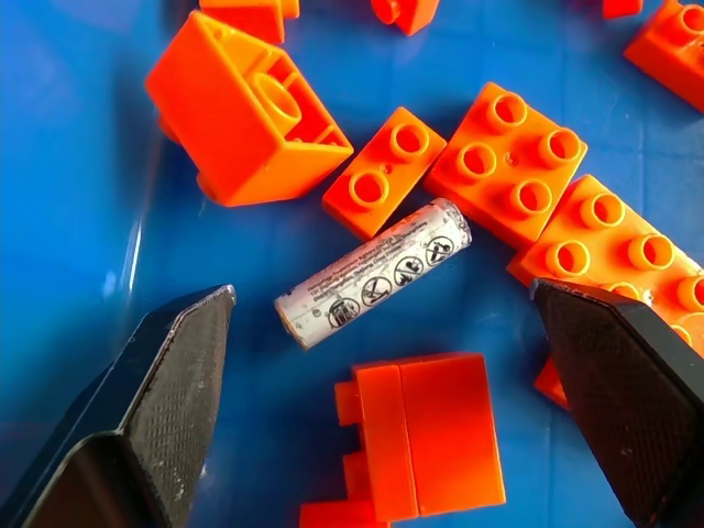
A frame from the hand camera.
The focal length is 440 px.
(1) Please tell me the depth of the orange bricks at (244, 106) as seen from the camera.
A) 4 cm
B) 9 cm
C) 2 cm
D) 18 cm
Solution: B)
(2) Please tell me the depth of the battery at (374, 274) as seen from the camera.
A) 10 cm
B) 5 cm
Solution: A)
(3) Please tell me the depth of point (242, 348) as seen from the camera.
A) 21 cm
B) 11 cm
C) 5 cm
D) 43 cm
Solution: B)
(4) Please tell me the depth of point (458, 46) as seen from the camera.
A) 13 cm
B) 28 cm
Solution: A)
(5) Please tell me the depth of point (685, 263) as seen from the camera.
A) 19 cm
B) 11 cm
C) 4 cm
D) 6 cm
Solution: B)
